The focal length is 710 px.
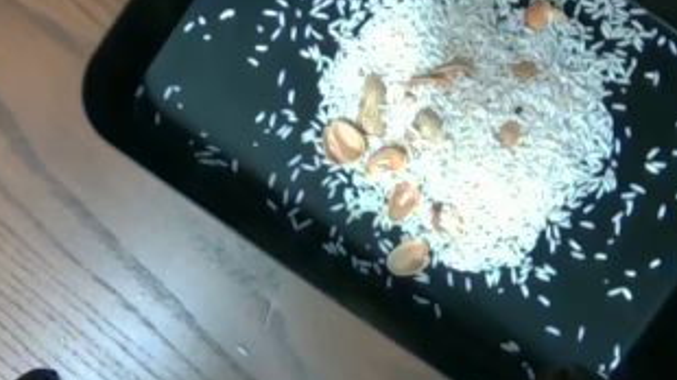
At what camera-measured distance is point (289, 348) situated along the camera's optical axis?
1.078 feet

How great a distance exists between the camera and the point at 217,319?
0.327m

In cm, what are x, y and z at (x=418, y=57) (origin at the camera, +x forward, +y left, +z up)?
(31.4, -3.5, 5.9)

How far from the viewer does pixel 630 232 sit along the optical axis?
32.0cm

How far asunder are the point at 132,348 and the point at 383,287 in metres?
0.120

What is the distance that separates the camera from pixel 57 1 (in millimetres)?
316

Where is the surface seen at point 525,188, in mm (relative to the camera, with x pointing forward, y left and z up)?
(317, -81, 1)

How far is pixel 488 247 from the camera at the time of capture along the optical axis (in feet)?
1.049

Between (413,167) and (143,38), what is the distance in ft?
0.429

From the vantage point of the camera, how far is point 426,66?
1.030 feet

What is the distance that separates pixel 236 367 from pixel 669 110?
22.5 centimetres

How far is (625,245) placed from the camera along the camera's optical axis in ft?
1.052

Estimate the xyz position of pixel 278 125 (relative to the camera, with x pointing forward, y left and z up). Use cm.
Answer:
(31.7, 2.7, 2.9)

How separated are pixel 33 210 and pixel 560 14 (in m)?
0.254

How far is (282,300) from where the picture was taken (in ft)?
1.072

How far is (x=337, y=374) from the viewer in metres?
0.329

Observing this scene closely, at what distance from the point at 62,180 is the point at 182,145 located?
0.060 metres

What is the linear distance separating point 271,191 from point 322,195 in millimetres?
23
